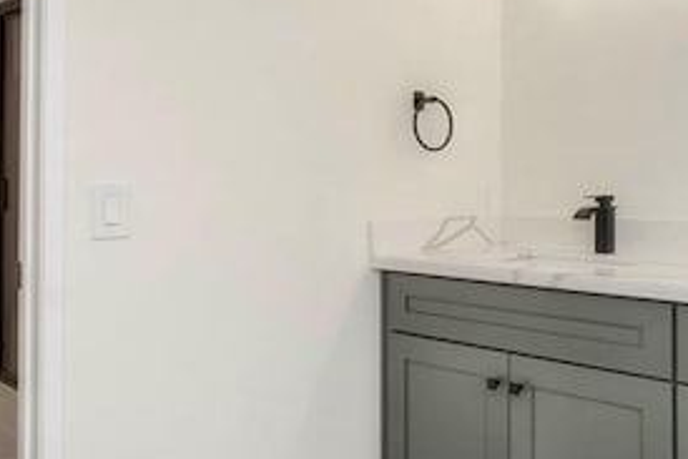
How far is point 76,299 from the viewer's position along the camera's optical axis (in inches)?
72.4

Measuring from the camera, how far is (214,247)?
2029 millimetres

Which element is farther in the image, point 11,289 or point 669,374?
point 11,289

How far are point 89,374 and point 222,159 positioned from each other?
577 millimetres

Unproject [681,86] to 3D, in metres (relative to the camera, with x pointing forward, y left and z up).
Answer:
(2.09, -1.02, 0.43)

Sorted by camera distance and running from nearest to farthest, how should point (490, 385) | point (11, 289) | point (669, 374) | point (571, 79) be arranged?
1. point (669, 374)
2. point (490, 385)
3. point (571, 79)
4. point (11, 289)

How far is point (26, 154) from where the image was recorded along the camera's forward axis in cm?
181

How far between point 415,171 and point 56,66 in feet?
3.51

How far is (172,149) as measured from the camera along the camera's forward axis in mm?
1947

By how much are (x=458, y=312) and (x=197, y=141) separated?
82cm

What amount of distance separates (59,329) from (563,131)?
156 cm

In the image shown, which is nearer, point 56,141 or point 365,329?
point 56,141

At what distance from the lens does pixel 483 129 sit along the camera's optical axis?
2.61m

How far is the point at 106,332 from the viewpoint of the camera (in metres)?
1.88

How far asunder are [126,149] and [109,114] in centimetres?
9

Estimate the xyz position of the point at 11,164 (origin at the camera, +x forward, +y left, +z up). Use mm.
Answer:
(3372, 1271, 277)

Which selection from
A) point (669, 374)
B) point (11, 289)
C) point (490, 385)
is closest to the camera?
point (669, 374)

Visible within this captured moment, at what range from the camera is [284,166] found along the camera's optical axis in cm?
213

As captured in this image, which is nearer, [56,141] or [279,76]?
[56,141]

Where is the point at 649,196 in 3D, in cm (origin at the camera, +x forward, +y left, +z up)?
(220, -95, 10)

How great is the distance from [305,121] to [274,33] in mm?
251

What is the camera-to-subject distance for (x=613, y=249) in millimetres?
2262

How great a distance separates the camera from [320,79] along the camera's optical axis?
7.18 ft
